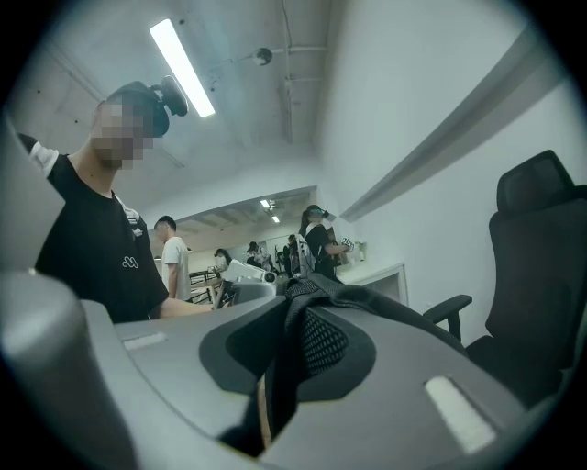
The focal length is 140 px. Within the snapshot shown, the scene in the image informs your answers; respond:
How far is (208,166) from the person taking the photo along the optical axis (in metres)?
2.43

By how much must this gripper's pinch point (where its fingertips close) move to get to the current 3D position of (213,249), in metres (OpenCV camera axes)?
(-2.733, 0.514, 4.202)

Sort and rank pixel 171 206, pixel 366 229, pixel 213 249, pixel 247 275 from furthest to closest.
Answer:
pixel 213 249
pixel 171 206
pixel 366 229
pixel 247 275

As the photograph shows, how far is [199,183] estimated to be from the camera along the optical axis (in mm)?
2405

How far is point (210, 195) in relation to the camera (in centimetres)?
239.9

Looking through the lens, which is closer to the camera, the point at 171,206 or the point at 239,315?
the point at 239,315

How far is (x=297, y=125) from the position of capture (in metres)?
2.21

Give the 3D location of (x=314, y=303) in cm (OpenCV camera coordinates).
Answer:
(1.5, 5.2, 9.5)

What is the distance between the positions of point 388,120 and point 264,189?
2.11 meters

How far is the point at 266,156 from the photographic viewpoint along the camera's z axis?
2527 millimetres

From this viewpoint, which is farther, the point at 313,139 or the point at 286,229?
the point at 286,229

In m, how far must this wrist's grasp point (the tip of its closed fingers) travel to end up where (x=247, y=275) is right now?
0.15

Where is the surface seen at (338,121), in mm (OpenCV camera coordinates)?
(558, -1378, 1410)

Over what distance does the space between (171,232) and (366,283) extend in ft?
6.24

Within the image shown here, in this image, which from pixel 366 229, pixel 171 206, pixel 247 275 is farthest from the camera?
pixel 171 206

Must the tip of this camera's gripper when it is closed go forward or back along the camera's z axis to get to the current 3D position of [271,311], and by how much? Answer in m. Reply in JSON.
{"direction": "back", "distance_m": 0.022}

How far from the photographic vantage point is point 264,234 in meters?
4.50

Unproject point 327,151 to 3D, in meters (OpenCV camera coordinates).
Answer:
(0.550, -1.323, 2.031)

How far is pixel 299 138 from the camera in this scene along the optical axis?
2.52 meters

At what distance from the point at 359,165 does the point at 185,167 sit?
10.895 ft

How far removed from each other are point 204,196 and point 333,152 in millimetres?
2447

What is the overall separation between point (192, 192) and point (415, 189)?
11.179ft

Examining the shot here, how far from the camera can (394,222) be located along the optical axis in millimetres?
1164

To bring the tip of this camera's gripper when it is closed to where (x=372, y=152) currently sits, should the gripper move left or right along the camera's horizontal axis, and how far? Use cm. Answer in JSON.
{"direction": "right", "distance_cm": 70.0}

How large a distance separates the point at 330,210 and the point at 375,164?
1.33m

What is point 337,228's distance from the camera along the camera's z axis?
7.642ft

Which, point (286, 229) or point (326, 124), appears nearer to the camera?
point (326, 124)
